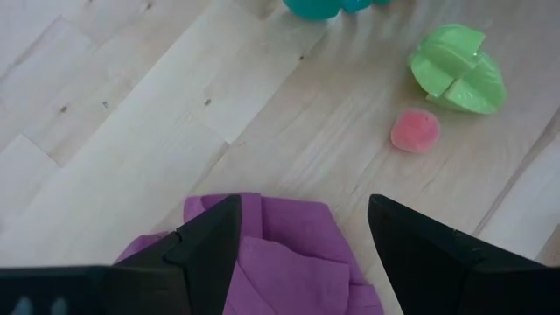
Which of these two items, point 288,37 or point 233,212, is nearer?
point 233,212

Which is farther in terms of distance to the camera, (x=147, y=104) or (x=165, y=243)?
(x=147, y=104)

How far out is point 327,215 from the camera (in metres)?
0.197

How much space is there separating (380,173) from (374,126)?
3.8cm

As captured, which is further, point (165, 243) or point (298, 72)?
point (298, 72)

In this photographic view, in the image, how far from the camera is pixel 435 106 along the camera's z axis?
0.227m

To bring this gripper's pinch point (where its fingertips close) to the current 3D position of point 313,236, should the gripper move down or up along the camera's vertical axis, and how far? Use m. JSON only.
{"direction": "down", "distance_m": 0.034}

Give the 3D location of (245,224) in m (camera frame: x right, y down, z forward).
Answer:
(-0.024, 0.042, 0.185)

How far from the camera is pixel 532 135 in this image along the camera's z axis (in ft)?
0.733

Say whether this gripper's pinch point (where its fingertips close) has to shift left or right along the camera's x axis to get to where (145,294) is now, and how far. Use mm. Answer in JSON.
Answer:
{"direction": "left", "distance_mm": 32}

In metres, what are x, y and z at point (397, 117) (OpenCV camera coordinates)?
(0.092, -0.034, 0.226)

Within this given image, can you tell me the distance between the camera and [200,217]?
0.276 ft

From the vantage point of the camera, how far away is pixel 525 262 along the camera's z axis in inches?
2.28

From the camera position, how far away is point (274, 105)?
0.228 m

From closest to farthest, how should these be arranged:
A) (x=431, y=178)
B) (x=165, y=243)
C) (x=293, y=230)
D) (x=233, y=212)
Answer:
(x=165, y=243) → (x=233, y=212) → (x=293, y=230) → (x=431, y=178)

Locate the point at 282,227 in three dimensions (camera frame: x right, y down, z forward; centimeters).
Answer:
(0.0, 4.7, 19.7)

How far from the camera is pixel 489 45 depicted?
23.4cm

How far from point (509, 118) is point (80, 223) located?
0.348 metres

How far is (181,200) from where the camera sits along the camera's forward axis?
0.218m

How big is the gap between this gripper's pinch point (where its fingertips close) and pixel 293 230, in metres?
0.091

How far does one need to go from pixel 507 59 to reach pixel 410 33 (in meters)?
0.082

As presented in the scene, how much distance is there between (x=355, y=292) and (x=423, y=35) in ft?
0.692

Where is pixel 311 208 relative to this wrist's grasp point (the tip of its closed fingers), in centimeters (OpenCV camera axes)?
(1.0, 1.4, 8.7)

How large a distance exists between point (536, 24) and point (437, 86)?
126 mm

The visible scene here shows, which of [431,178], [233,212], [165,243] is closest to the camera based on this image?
[165,243]

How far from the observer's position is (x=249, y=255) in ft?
0.488

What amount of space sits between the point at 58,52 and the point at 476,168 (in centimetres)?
35.4
